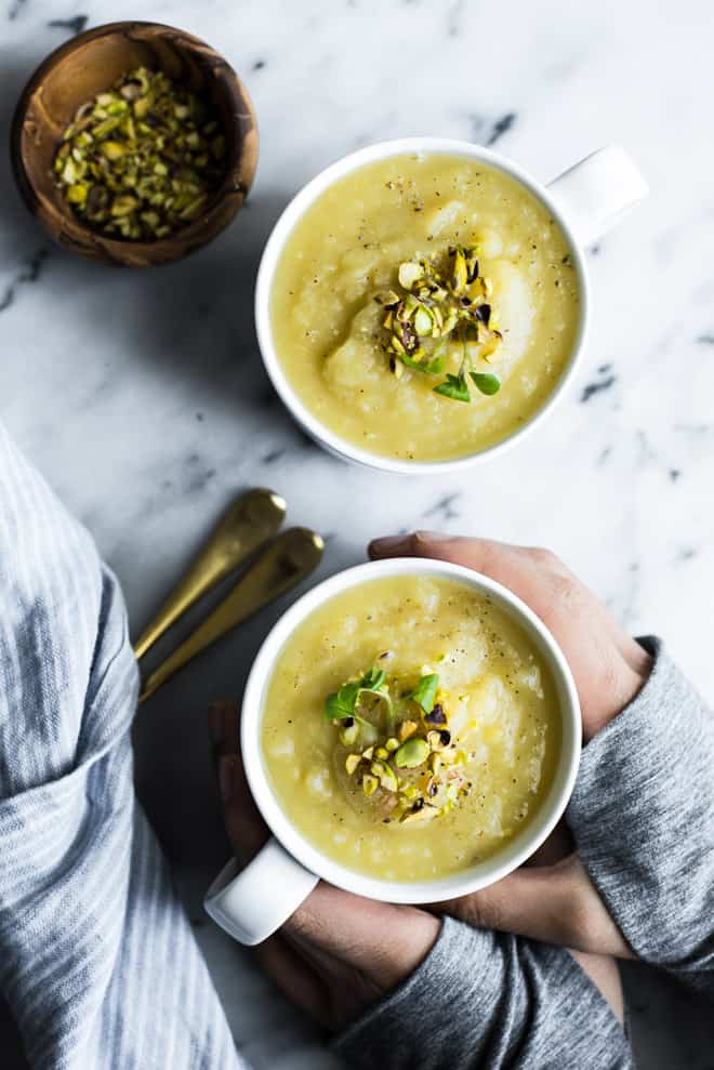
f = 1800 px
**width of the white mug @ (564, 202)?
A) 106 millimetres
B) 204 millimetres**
A) 106 millimetres

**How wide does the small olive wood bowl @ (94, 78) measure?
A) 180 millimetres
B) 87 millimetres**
B) 87 millimetres

